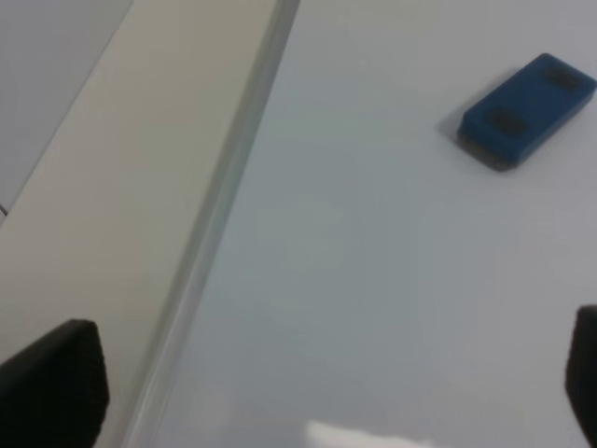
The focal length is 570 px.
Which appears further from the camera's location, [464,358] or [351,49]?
[351,49]

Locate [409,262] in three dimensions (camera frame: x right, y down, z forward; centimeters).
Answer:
(8.2, 3.1, 41.5)

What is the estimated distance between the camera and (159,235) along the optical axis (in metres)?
0.440

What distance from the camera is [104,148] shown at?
0.487 metres

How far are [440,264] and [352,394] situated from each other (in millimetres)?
114

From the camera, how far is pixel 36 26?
0.495 meters

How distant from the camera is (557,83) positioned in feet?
1.482

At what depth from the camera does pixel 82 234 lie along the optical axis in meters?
0.444

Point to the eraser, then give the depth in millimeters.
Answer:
[527,109], 442 millimeters

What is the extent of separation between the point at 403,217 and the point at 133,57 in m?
0.300

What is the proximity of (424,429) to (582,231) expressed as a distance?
0.622ft

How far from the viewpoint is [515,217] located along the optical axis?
0.429m

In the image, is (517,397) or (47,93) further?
(47,93)

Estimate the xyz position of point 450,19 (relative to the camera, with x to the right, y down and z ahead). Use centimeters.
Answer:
(14.3, -18.9, 53.7)

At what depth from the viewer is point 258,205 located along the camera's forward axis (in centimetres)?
44.8

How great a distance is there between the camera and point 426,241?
42.3cm

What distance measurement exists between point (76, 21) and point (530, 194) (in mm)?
423
